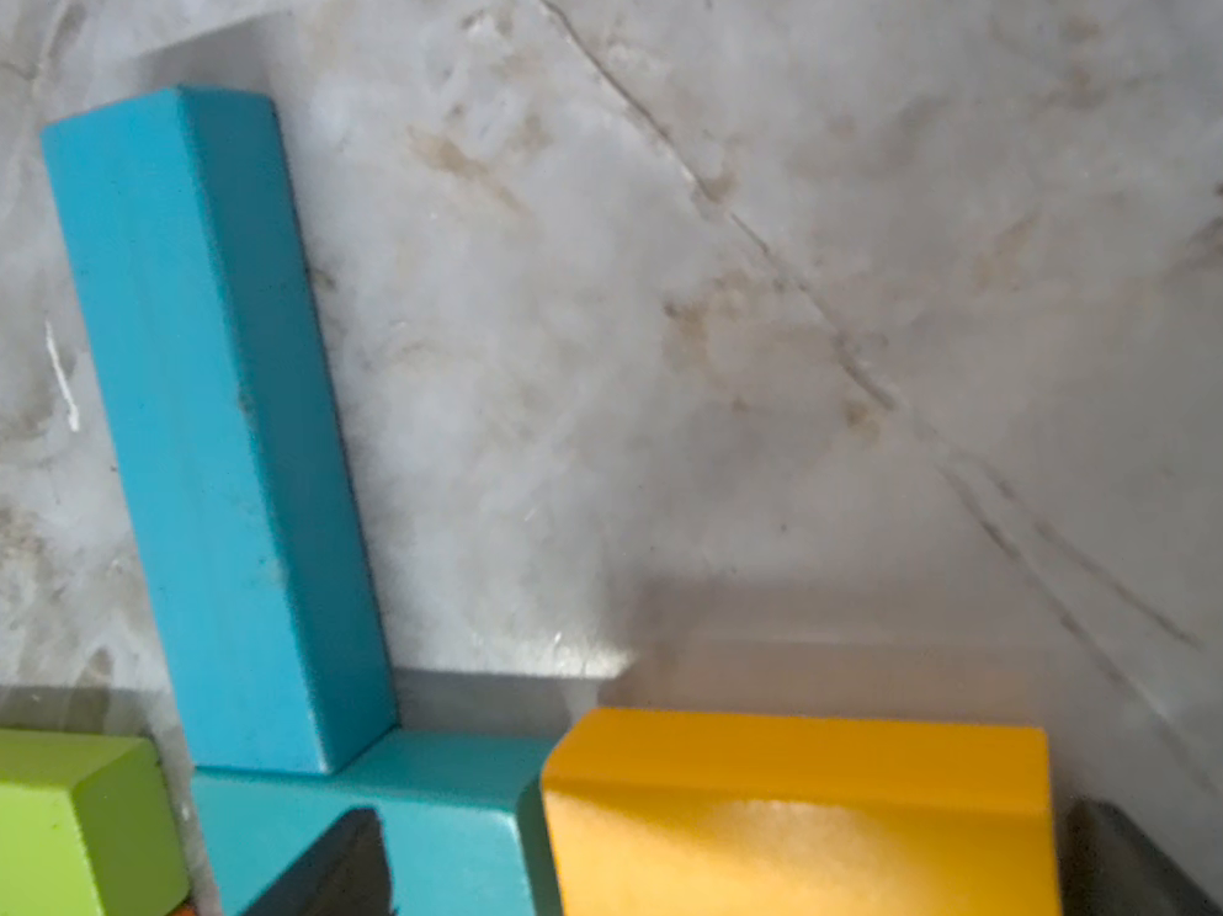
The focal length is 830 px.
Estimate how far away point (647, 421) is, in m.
0.106
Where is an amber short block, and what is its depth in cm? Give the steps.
Position in the image: (802, 868)
Edges: (558, 874), (1058, 898)
Size in the image = sqrt((1058 - 558)**2 + (898 - 874)**2) = 501 px
Real size ~ 5.8 cm
Depth = focal length * real size / size in the image = 830 * 5.8 / 501 = 9.6 cm
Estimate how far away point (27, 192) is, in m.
0.137
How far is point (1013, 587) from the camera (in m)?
0.094
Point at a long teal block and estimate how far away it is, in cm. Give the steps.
Position in the image: (169, 171)
Edges: (118, 460), (336, 410)
Size in the image = sqrt((336 - 118)**2 + (460 - 410)**2) = 224 px
Real size ~ 3.1 cm
Depth = focal length * real size / size in the image = 830 * 3.1 / 224 = 11.5 cm
